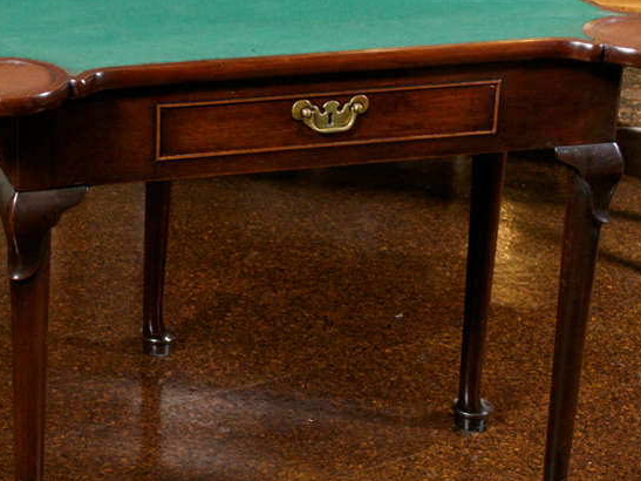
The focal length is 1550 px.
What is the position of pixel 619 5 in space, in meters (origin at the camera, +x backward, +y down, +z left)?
(-3.31, -0.49, -0.62)

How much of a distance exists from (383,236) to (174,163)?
1.58 meters

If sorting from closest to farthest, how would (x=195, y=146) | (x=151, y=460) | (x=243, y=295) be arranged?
(x=195, y=146)
(x=151, y=460)
(x=243, y=295)

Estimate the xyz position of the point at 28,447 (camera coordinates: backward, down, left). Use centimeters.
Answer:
(-213, 29, 41)

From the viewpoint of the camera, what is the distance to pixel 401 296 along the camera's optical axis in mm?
3288

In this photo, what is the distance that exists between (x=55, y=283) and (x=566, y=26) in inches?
57.5

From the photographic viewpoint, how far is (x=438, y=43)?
2052 millimetres

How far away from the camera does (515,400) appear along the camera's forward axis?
9.55 ft

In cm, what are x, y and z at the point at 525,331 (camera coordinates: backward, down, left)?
(-317, 18, -41)

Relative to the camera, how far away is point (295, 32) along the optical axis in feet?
6.86

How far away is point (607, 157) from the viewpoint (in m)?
2.23

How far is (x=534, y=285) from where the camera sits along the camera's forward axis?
132 inches

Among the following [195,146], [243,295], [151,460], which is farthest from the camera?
[243,295]

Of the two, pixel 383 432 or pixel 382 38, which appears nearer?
pixel 382 38

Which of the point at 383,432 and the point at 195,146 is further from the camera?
the point at 383,432

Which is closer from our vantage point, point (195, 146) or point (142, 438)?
point (195, 146)

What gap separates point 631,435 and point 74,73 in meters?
1.38

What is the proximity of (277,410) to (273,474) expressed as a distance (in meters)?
0.22

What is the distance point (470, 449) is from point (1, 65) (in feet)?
4.00

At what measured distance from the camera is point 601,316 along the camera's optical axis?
3.25 m

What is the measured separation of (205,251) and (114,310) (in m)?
0.35

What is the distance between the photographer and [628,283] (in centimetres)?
340

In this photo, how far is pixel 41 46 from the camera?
199 centimetres
